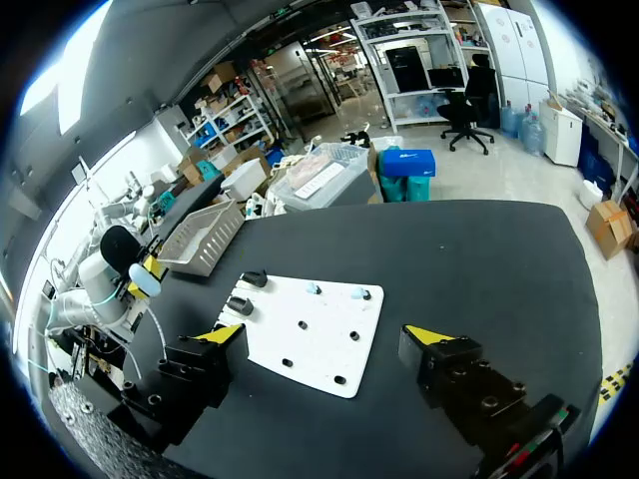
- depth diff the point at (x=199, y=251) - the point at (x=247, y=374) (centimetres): 19.9
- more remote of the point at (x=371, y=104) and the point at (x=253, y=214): point at (x=371, y=104)
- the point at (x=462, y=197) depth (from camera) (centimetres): 131.9
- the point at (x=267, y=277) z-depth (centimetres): 37.1
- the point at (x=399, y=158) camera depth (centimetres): 113.9
